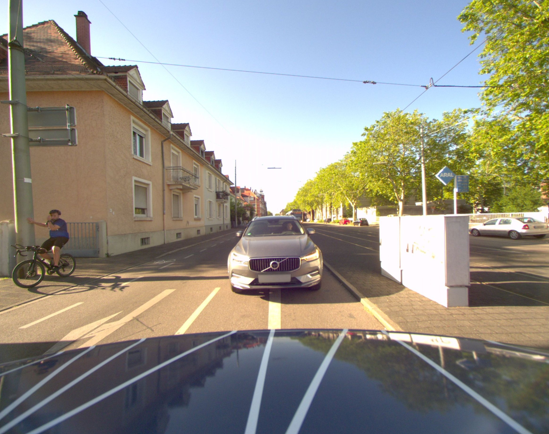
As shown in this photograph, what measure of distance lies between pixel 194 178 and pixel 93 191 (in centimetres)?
829

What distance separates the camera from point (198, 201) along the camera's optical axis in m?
20.9

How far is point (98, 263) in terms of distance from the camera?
340 inches

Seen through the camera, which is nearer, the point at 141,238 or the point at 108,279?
the point at 108,279

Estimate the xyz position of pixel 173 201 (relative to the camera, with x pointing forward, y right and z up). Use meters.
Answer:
(15.92, -7.47, 1.09)

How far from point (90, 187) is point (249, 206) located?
52.1 m

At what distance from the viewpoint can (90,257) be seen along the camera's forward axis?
28.9 ft

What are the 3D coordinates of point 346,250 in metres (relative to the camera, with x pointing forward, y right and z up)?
(9.93, 3.31, -1.57)

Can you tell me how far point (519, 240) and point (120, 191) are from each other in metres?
23.5

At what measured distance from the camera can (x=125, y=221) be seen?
34.2 feet

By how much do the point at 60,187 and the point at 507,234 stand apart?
25.2m

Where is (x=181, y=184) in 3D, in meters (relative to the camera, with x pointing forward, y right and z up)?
(14.56, -6.29, 2.17)

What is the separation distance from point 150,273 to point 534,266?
11694 millimetres

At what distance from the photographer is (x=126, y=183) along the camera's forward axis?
34.9 ft

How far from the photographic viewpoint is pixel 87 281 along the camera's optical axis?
6378mm

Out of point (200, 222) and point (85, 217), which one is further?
point (200, 222)

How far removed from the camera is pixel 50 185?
9177mm

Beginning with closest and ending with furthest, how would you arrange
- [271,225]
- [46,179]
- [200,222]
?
1. [271,225]
2. [46,179]
3. [200,222]

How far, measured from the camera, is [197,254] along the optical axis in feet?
35.5

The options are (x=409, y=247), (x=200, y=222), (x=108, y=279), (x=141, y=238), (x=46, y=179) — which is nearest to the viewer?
(x=409, y=247)

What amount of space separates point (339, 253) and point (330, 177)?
125ft

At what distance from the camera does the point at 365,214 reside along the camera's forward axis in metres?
49.5

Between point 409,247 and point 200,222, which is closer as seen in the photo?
point 409,247
